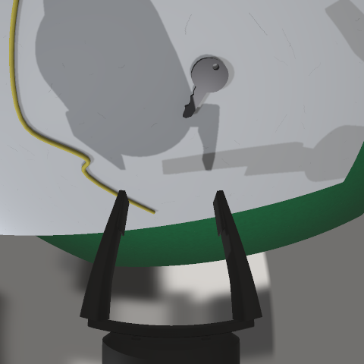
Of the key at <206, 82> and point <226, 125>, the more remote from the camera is point <226, 125>.
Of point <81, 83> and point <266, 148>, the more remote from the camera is point <266, 148>.
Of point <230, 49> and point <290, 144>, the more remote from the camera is point <290, 144>.
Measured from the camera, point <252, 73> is 8.2 cm away.
